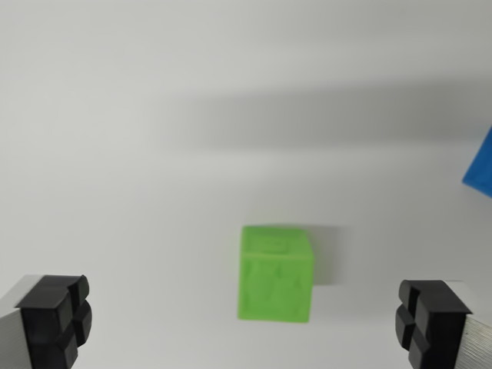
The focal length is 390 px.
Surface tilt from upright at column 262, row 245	1°
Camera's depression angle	75°
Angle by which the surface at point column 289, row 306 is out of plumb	89°
